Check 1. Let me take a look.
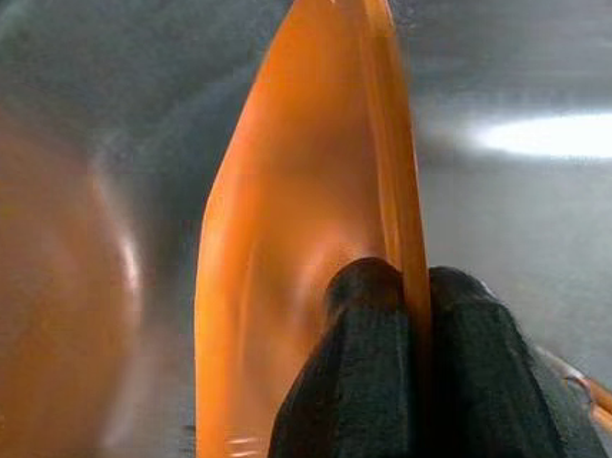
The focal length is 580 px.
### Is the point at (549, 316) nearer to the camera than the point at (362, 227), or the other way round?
the point at (362, 227)

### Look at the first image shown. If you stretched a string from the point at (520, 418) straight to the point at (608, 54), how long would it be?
roughly 249 mm

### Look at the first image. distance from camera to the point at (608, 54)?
roughly 254 mm

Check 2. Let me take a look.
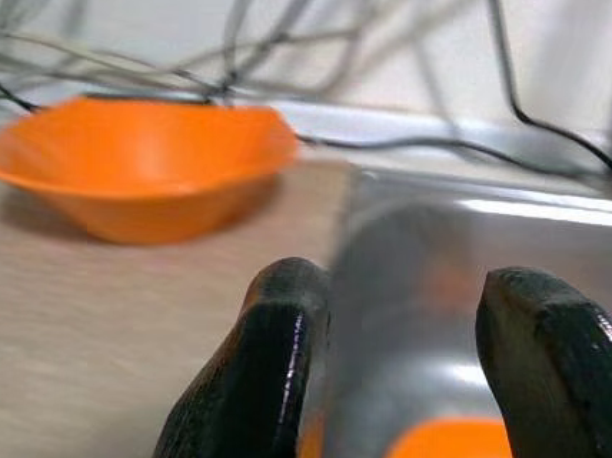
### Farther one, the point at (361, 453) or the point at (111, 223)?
the point at (361, 453)

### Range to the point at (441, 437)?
roughly 397 mm

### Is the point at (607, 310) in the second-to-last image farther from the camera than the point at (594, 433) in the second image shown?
yes

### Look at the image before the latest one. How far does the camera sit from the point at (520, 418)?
roughly 59 mm

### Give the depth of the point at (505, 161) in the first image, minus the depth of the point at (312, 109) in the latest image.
-241 mm

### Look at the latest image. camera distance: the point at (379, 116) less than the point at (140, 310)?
no

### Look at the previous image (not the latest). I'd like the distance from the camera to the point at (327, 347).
roughly 69 mm

